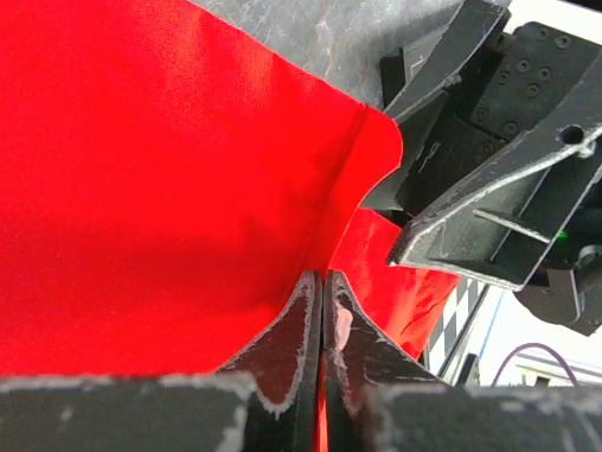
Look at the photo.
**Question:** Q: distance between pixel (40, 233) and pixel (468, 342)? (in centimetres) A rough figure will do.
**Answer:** About 57 cm, straight-line.

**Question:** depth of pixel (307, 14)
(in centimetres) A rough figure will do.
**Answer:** Pixel (307, 14) sits about 27 cm away.

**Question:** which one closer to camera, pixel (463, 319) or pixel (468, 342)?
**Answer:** That's pixel (463, 319).

